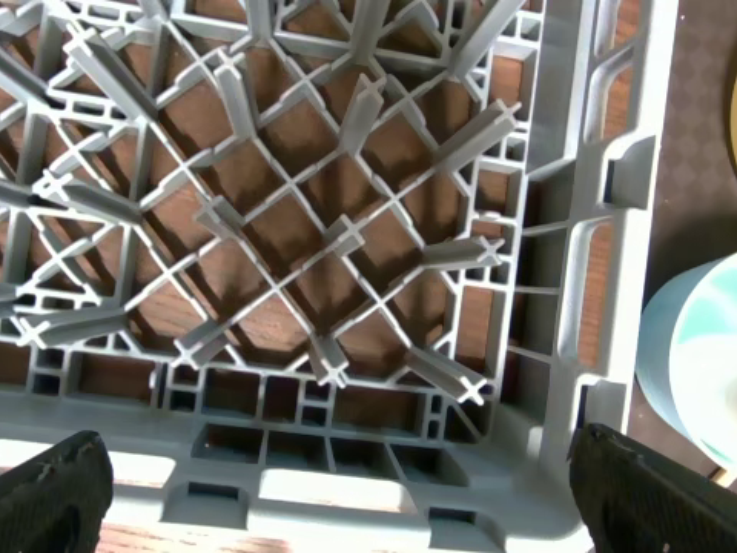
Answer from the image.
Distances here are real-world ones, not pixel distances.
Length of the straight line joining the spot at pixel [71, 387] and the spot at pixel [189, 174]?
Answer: 12 cm
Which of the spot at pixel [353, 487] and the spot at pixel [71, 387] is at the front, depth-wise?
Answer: the spot at pixel [353, 487]
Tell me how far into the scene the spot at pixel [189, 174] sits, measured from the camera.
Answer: 24 cm
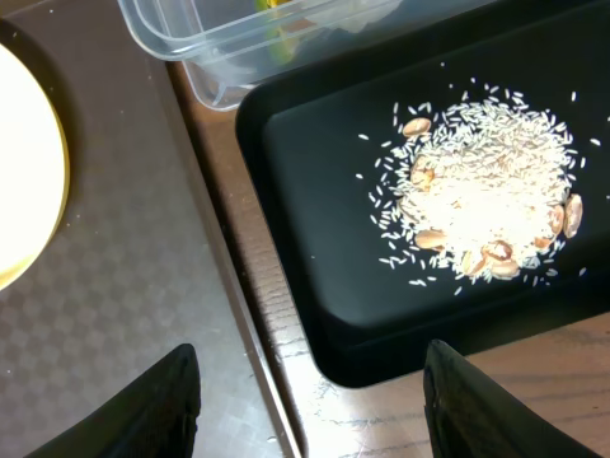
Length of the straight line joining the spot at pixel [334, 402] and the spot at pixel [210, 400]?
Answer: 9 cm
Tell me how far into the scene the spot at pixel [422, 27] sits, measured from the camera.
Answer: 24 cm
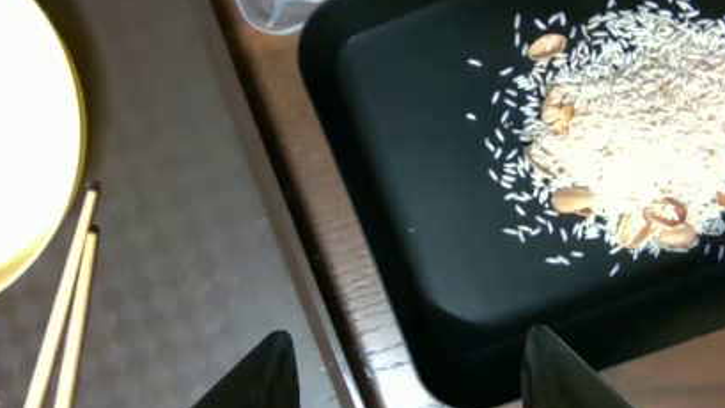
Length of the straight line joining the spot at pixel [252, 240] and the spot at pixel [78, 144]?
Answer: 9 cm
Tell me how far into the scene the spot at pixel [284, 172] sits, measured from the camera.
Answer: 29 cm
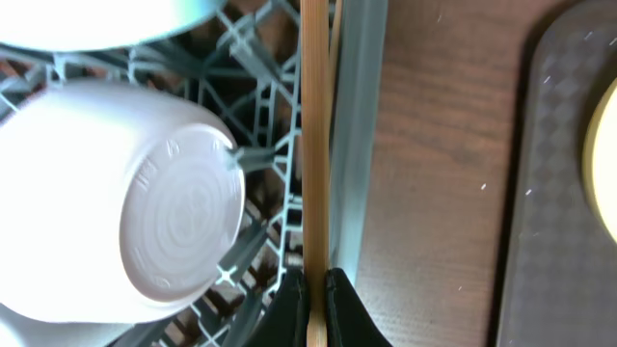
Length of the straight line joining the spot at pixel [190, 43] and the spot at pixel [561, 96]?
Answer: 26 cm
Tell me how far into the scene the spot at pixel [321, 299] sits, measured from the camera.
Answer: 9 cm
